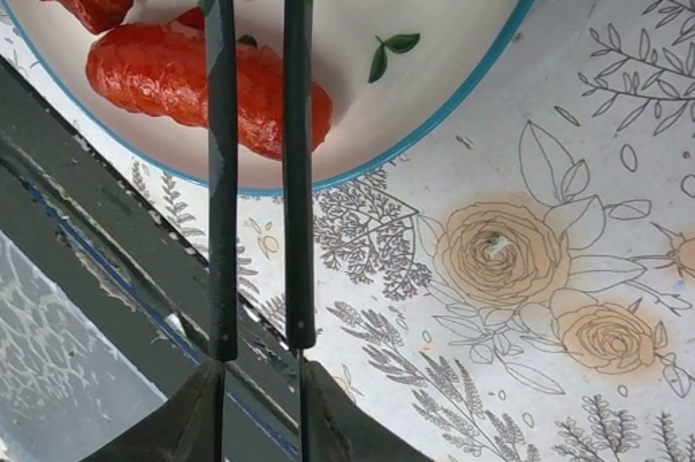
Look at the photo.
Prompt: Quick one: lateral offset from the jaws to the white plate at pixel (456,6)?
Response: right: 4.7 centimeters

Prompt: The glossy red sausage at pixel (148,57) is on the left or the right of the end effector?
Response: left

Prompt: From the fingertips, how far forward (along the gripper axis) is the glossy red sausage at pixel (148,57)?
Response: 8.5 centimeters

